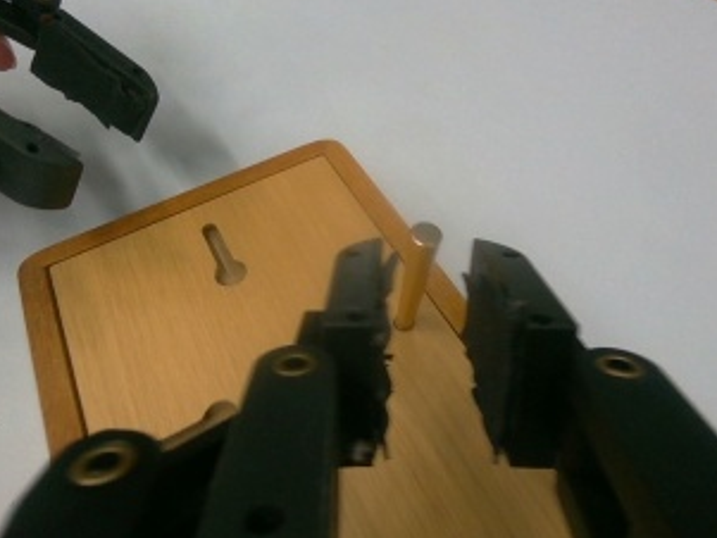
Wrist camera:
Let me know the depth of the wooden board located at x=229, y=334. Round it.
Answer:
15 cm from the camera.
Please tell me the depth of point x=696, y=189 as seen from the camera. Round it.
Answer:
About 20 cm from the camera.
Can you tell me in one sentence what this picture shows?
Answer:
A black robot gripper reaches over a wooden board with an upright peg and a keyhole-shaped slot, while part of another black gripper shows at the upper left.
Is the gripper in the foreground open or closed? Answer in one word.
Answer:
Open
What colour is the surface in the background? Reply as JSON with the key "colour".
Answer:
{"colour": "white"}
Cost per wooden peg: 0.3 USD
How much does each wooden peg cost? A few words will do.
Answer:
0.3 USD per peg
